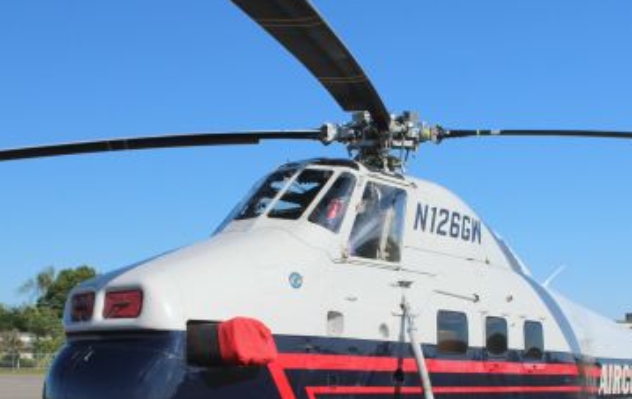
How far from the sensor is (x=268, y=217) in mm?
9343

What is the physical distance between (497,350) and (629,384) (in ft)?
15.2

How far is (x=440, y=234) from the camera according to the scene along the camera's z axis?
10.6 m

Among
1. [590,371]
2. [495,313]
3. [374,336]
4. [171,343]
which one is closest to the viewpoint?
[171,343]

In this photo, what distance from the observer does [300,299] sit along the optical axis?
850 cm

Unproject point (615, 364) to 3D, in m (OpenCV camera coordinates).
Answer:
(4.54, 2.51, 13.60)

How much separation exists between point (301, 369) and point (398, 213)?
7.92 feet

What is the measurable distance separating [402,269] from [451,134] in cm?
188

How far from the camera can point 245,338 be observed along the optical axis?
7.65 meters

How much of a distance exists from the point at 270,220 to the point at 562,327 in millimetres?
5006

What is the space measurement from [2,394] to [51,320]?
43356 millimetres

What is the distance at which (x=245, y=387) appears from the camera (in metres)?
7.92

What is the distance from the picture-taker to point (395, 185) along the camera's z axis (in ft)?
33.1

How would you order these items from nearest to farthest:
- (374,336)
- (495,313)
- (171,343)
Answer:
1. (171,343)
2. (374,336)
3. (495,313)

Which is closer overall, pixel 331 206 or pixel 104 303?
pixel 104 303

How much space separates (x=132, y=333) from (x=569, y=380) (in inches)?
262

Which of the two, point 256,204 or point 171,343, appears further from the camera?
point 256,204

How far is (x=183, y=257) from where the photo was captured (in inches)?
322

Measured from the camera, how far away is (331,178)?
31.2 ft

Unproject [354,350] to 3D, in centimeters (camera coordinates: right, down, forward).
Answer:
(38, 147, 888)

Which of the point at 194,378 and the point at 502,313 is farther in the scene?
the point at 502,313

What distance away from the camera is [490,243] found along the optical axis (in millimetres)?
11587

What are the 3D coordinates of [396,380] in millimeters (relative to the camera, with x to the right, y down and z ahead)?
(824, 1847, 9289)
